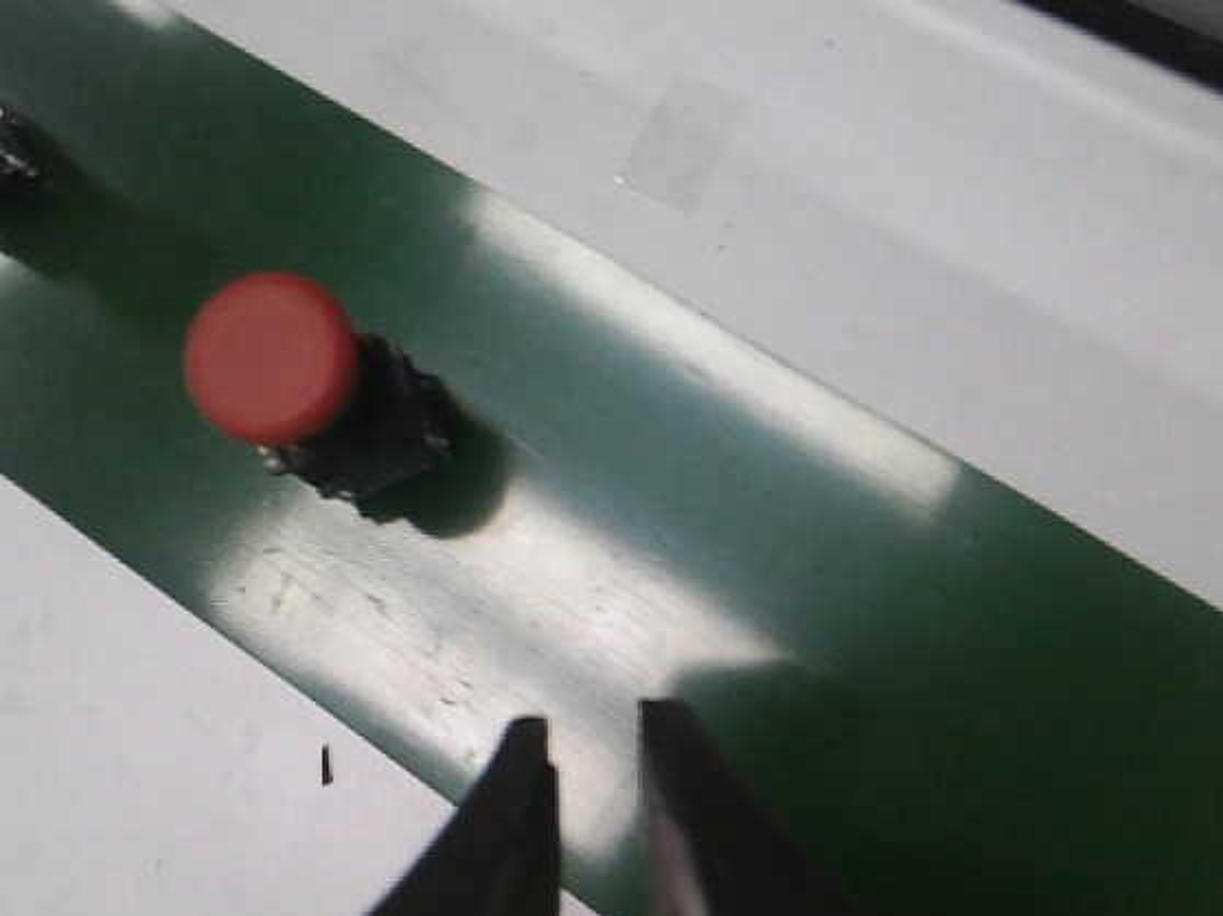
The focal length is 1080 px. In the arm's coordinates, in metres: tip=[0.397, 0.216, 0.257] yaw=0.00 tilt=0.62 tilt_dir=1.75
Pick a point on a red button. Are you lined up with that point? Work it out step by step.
Red button: at (272, 345)
Going straight down, the gripper lands at: (696, 783)
Offset right in the picture ≈ -0.076 m
Offset up in the picture ≈ 0.087 m
Picture right, in the arm's axes = (cos(yaw), sin(yaw)) = (cos(0.00), sin(0.00)) = (1.000, 0.000)
Picture up, in the arm's axes = (-sin(yaw), cos(yaw)) = (0.000, 1.000)
Move = offset right * picture right + offset up * picture up = -0.076 * (1.000, 0.000) + 0.087 * (0.000, 1.000) = (-0.076, 0.087) m
New position = tip + move = (0.397, 0.216) + (-0.076, 0.087) = (0.321, 0.303) m
Length of the move = sqrt((-0.076)^2 + 0.087^2) = 0.116 m
Lined up (within 0.02 m)? 0.116 >= 0.02, so no
